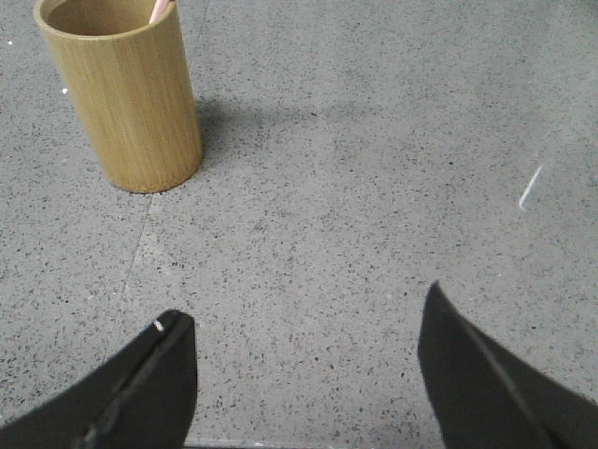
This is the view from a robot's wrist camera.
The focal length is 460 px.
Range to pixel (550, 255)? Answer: 32.6cm
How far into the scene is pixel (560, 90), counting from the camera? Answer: 44.3cm
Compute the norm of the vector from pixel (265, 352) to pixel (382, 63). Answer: 31.9cm
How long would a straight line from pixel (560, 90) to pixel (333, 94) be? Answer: 21.7cm
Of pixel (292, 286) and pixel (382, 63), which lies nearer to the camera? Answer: pixel (292, 286)
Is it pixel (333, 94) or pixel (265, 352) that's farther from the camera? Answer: pixel (333, 94)
